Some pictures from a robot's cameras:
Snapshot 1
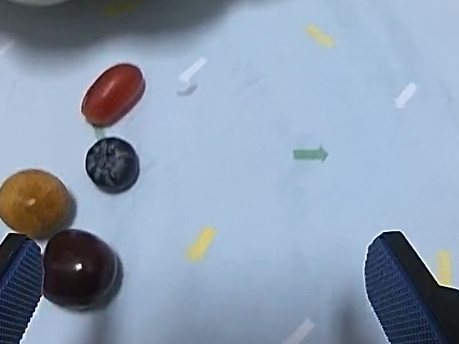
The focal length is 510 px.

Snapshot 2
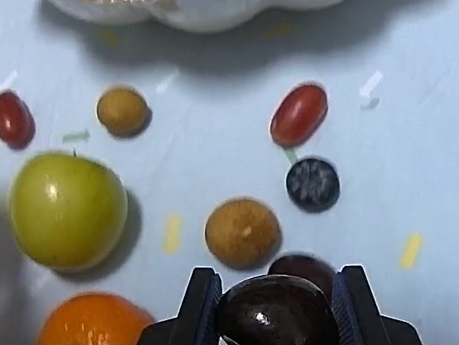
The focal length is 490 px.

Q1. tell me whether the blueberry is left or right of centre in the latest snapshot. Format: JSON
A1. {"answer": "right"}

